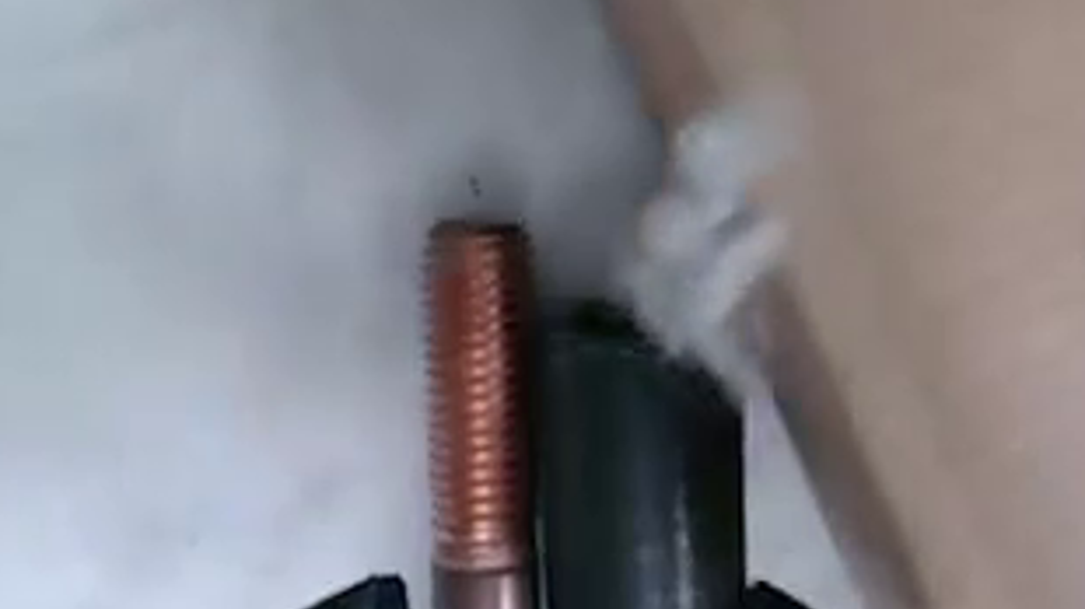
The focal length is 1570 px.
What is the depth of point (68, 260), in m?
0.14
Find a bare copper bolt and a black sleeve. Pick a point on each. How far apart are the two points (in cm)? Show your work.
Bare copper bolt: pixel (474, 593), depth ≈ 13.5 cm
Black sleeve: pixel (642, 516), depth ≈ 12.6 cm
Offset across the image ≈ 1.5 cm
Depth offset = 13.5 − 12.6 = 0.9 cm
Straight-line distance = √(offset across the image² + depth offset²) = √(1.5² + 0.9²) = 1.7 cm
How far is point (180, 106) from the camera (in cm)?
13.4
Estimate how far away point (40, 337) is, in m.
0.14
